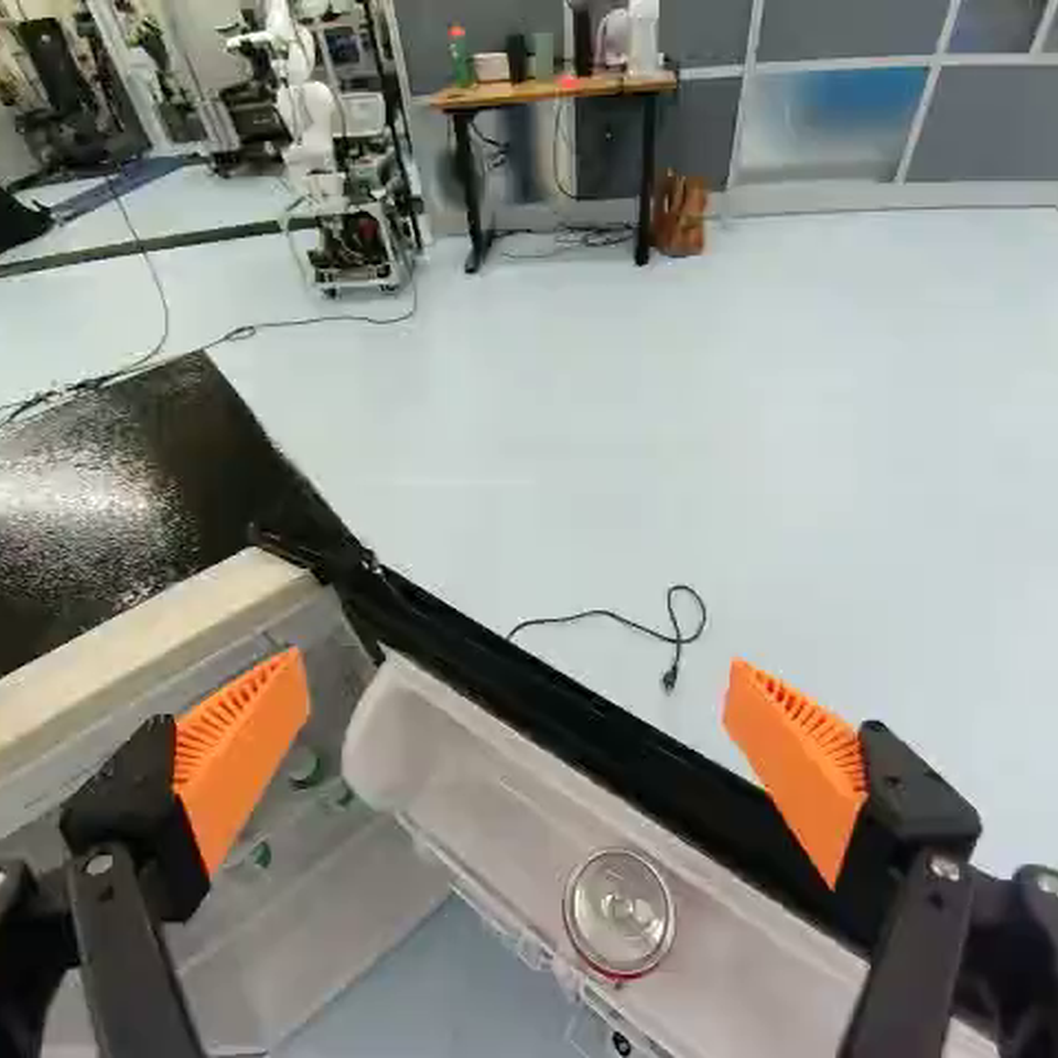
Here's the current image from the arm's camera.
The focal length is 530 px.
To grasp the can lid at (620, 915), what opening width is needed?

It measures about 5.3 centimetres.

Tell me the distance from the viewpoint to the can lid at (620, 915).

Around 25.7 centimetres.

